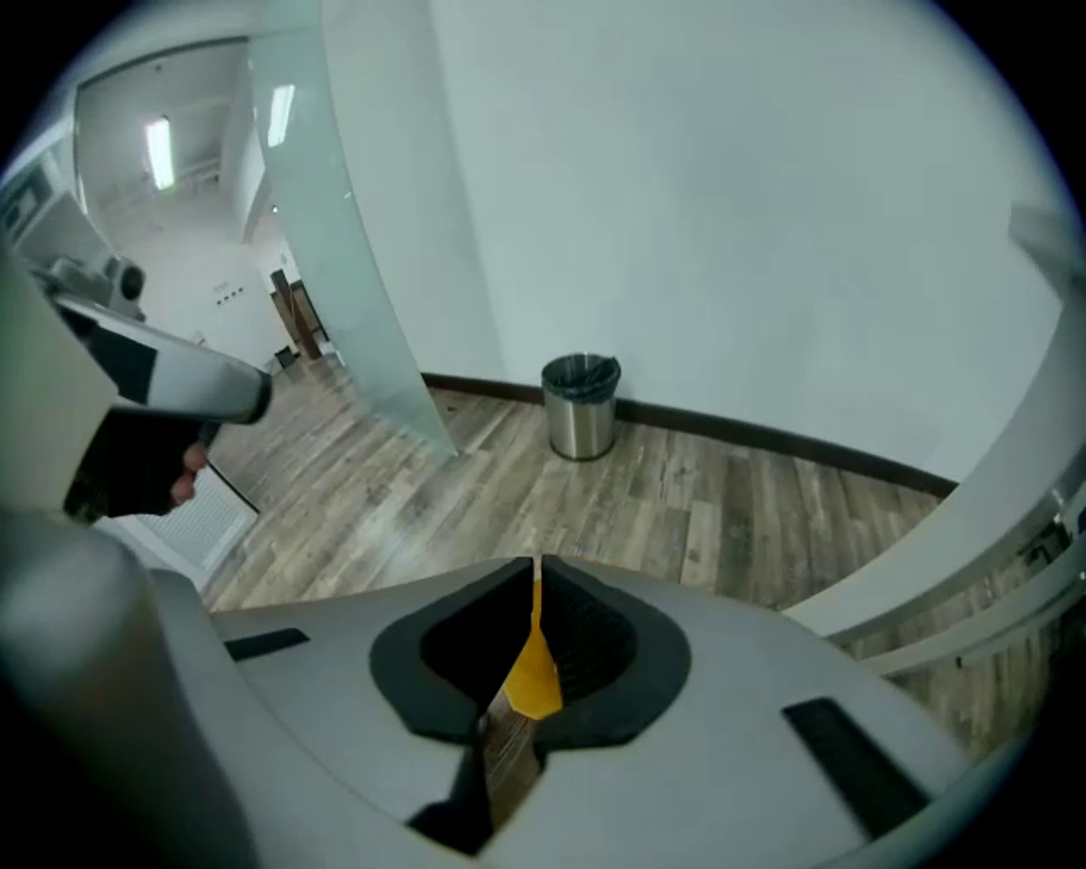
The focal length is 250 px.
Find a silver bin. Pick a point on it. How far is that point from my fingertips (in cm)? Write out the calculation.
Where the fingertips would meet: pixel (524, 549), depth ≈ 10.7 cm
Silver bin: pixel (584, 411), depth ≈ 75.7 cm
Forward = object depth - fingertip depth = 75.7 - 10.7 = 65.0 cm
Right of the fingertips ≈ 14.0 cm
Down from the fingertips ≈ -10.7 cm
Total distance = √(forward² + right² + down²) = √(65.0² + 14.0² + (-10.7)²) = 67.3 cm
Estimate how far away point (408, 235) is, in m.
0.871
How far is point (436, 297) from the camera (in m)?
1.032
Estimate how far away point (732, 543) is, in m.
0.588
